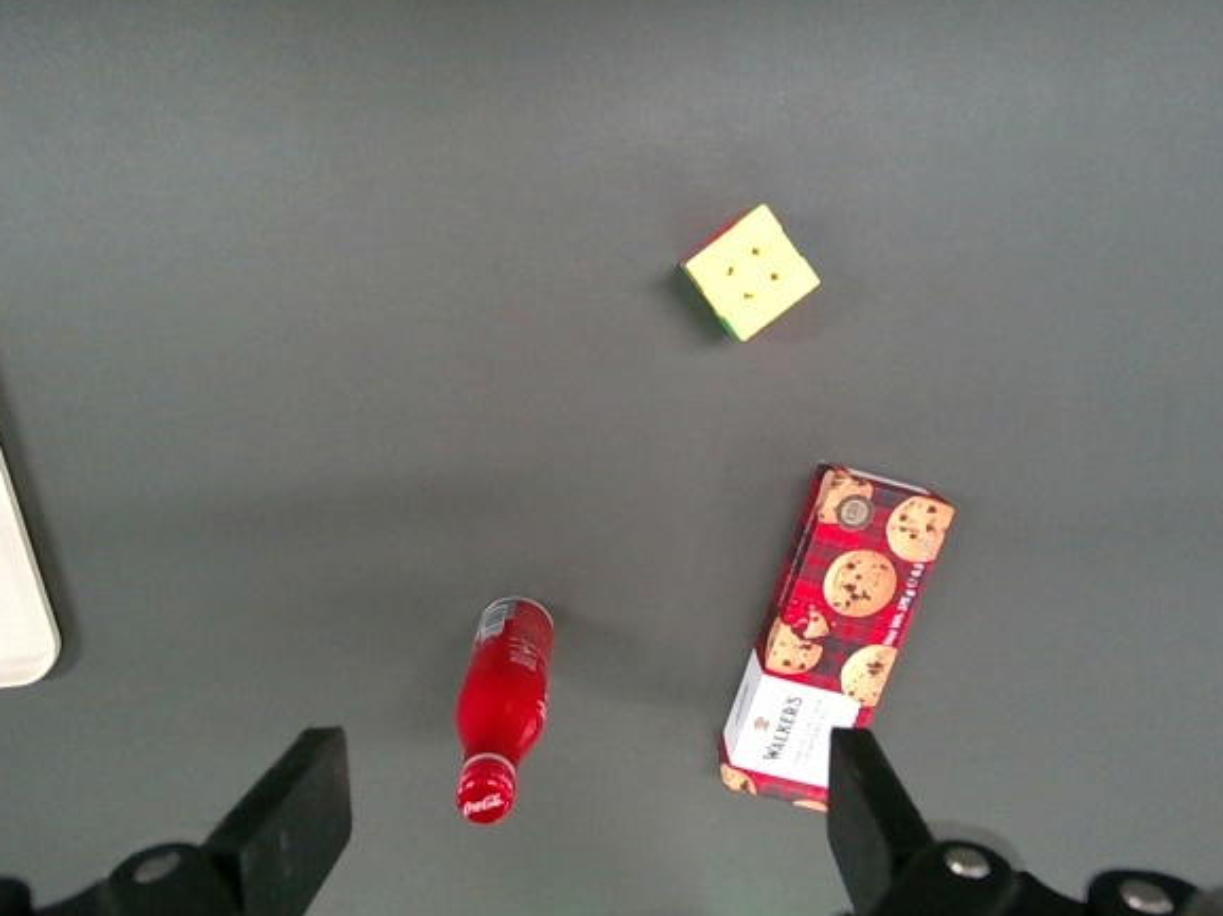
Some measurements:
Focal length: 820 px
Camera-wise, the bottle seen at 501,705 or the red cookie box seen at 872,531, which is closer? bottle
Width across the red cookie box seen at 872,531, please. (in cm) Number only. 9.0
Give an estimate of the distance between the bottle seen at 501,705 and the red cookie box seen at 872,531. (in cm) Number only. 25.7
